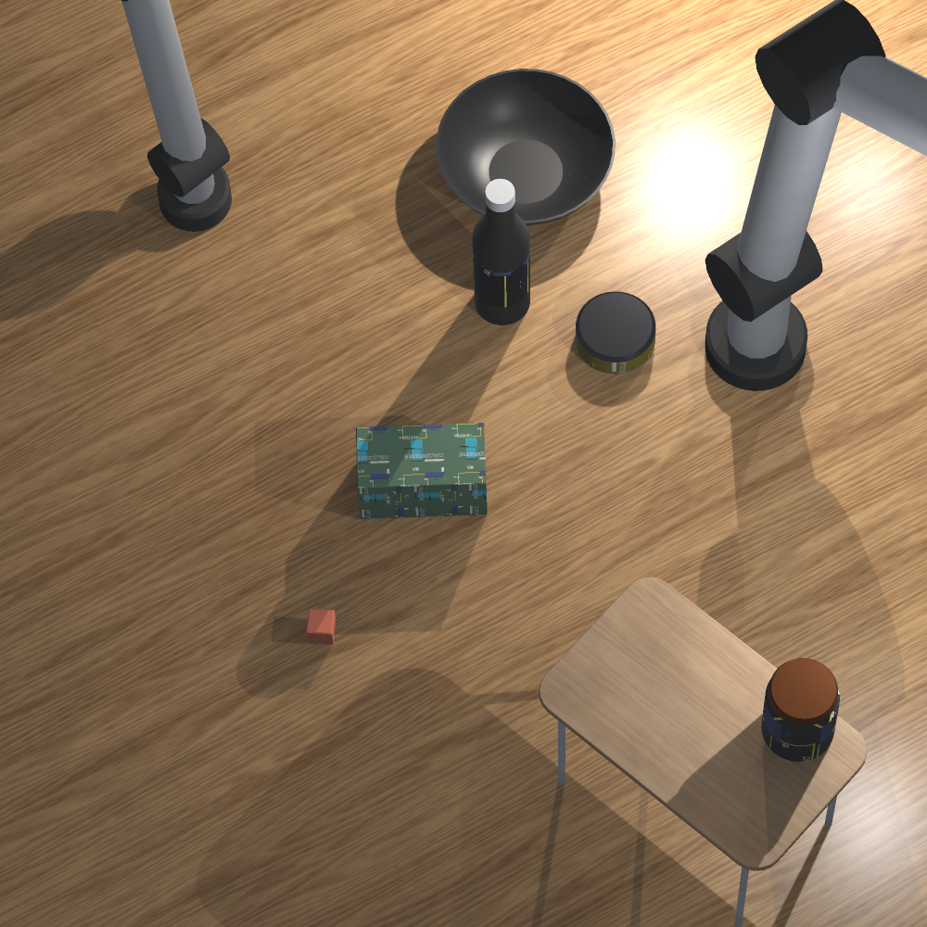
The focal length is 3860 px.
Input: Depth to point <82, 421>, please.
Output: Approx. 4.09 m.
Input: Need depth of the bowl near <526, 143> from the camera.
Output: Approx. 4.22 m.
Input: I want to know how far the block near <321, 626> is from the camera.
Output: Approx. 3.95 m.
